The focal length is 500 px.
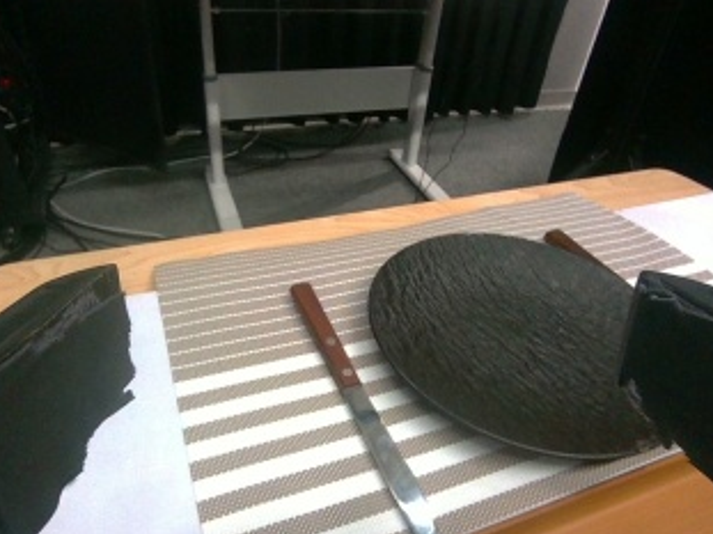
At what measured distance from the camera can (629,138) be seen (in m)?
1.451

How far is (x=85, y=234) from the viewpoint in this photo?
146.0 centimetres

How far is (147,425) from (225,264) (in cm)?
16.1

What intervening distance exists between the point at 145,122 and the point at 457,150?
1.295m

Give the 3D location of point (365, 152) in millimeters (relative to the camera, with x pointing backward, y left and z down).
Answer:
(-2095, -35, -480)

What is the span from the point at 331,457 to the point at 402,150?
1.920m

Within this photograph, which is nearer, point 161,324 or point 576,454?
point 576,454

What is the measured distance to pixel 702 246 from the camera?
1.598 ft

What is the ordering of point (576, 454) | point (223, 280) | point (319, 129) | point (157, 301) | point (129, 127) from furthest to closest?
point (319, 129) → point (129, 127) → point (223, 280) → point (157, 301) → point (576, 454)

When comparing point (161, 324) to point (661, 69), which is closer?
point (161, 324)

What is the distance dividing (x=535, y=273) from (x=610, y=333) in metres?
0.070

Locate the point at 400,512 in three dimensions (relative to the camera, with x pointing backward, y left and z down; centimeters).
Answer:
(-24.8, -2.1, 12.2)

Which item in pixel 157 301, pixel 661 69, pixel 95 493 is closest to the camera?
pixel 95 493

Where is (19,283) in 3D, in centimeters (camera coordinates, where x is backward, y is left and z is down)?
(-38.5, 27.3, 1.3)

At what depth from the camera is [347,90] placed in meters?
1.738

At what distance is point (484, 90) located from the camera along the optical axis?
2.440 metres

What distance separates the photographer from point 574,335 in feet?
1.165

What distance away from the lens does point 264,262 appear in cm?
40.9

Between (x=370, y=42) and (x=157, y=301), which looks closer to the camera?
(x=157, y=301)

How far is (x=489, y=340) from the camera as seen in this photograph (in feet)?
1.119

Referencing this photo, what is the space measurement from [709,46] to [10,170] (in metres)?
1.737

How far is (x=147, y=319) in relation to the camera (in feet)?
1.106

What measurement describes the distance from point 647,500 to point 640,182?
18.36 inches
